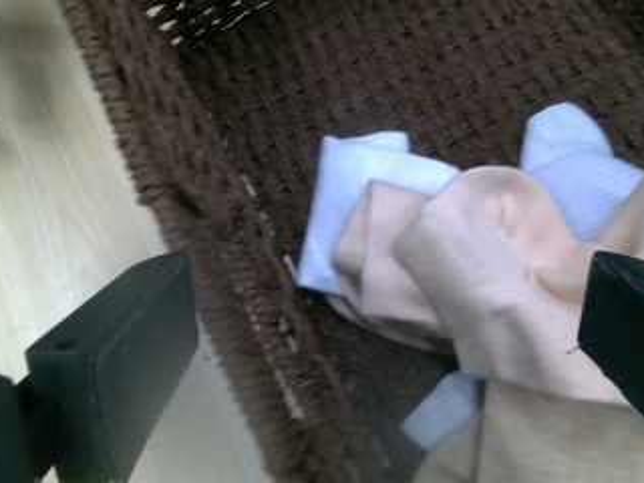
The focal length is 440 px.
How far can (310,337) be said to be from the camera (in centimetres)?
19.1

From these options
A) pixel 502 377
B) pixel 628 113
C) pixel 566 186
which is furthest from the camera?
pixel 628 113

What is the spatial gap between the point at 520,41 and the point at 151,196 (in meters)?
0.22

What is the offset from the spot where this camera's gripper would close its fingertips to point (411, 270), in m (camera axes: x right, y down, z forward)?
(0.021, 0.005, 0.065)

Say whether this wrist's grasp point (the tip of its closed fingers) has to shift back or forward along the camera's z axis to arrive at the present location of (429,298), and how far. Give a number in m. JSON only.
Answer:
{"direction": "forward", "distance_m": 0.063}

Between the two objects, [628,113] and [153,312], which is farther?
[628,113]

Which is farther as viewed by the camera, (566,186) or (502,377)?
(566,186)

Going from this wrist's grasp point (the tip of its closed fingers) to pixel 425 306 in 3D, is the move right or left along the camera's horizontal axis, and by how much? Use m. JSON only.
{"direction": "right", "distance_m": 0.027}

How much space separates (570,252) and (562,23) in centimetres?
14.7

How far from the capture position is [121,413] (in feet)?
0.22

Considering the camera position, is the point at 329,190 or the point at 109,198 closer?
the point at 329,190

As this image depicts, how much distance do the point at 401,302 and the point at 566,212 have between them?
90mm

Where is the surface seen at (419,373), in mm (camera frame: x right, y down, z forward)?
(47, 63, 206)

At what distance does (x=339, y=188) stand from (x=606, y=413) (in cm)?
15.3

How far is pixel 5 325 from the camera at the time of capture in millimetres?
252

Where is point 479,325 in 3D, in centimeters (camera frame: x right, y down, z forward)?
(6.1, 3.2, 16.5)

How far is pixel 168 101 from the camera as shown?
0.18 metres

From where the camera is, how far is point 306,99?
0.838 ft

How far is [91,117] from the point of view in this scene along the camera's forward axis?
0.922ft

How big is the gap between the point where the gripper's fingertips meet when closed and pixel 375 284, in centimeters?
7.1

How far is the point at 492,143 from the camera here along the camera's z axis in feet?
0.76

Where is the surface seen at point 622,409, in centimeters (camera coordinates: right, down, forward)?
(12.5, 7.0, 17.4)

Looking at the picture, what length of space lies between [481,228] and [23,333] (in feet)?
0.81

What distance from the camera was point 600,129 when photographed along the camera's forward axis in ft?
0.73

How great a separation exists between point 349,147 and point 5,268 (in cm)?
21.0

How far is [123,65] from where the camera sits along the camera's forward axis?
0.504ft

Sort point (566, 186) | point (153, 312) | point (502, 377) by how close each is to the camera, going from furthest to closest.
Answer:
1. point (566, 186)
2. point (502, 377)
3. point (153, 312)
